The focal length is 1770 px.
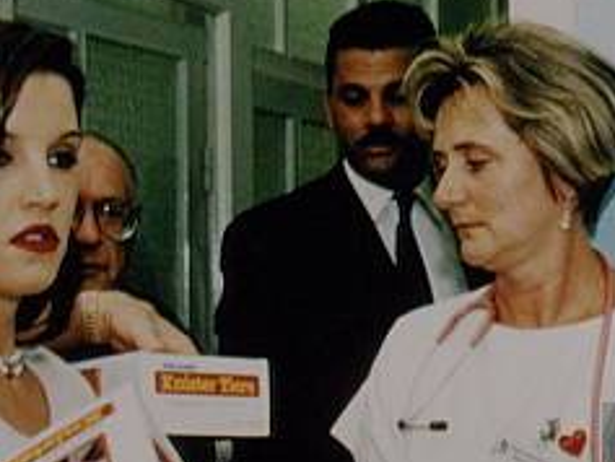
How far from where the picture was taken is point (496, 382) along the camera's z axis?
92.7 inches

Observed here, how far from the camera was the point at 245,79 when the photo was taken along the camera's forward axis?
2.49m

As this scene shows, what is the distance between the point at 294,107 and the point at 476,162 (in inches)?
10.8

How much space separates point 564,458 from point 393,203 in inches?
16.6

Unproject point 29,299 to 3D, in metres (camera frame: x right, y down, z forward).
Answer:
(-0.39, 0.10, 2.52)

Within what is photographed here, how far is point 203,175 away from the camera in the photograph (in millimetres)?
2494

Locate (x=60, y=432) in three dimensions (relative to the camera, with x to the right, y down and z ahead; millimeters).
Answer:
(-337, 276, 2454)

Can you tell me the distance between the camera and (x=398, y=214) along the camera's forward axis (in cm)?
243

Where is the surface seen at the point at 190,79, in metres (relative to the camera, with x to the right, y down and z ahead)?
(-0.16, -0.21, 2.51)

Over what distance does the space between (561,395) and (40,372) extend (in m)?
0.73

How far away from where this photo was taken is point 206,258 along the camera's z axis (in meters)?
2.48

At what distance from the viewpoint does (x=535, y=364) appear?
7.69 feet

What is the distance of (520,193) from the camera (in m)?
2.37

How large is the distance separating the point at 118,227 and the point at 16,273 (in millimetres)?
158

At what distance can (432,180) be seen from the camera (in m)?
2.42

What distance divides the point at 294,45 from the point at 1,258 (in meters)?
0.51

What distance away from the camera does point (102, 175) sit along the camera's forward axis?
250 cm

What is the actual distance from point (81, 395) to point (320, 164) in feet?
1.51
